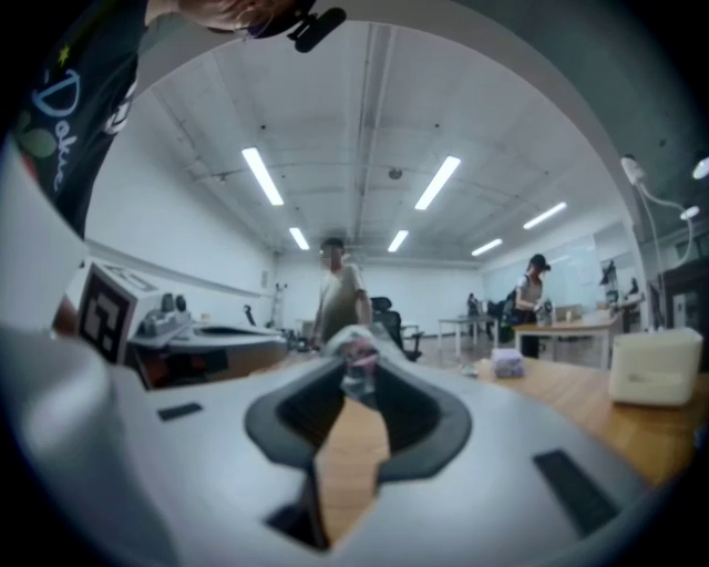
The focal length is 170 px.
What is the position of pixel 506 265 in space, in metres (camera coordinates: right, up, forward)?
(4.866, 0.410, 4.459)

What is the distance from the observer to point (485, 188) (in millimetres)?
3083

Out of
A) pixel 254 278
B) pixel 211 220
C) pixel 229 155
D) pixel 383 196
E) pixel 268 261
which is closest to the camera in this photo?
pixel 229 155

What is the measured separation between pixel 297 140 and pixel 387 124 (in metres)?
1.365

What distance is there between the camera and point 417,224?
16.031ft

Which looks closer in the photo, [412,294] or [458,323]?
[458,323]

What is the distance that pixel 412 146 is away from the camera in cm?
229.7

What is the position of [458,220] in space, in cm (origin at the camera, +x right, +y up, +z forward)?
(302.2, 175.6, 456.5)

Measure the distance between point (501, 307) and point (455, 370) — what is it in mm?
4530

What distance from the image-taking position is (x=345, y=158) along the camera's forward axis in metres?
2.457

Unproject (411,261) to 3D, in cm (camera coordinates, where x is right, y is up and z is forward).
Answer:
(180.9, 55.6, 570.5)

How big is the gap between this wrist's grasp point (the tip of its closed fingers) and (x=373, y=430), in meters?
0.302

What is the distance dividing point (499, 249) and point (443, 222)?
2.444 metres

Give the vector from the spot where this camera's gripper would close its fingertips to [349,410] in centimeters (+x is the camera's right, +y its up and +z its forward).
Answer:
(-1.9, -27.0, 23.3)

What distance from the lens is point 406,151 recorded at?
239.8cm

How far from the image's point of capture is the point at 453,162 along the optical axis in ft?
5.590

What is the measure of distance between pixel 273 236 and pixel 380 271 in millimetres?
3675

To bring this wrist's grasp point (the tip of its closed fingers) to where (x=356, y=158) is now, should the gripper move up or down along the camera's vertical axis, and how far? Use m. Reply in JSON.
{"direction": "up", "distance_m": 1.976}

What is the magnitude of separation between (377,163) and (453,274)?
491.9 centimetres

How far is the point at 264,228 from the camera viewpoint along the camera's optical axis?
3962 mm

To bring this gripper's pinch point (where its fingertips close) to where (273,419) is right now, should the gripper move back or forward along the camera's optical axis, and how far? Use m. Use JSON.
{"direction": "back", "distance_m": 0.062}

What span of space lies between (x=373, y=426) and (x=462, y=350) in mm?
4102

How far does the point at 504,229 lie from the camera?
451.8 cm

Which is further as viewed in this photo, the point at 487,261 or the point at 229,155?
the point at 487,261

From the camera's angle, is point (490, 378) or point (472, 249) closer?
point (490, 378)

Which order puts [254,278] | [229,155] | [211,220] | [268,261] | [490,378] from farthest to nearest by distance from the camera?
1. [268,261]
2. [254,278]
3. [211,220]
4. [229,155]
5. [490,378]

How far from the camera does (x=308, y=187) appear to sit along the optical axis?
3.116 m
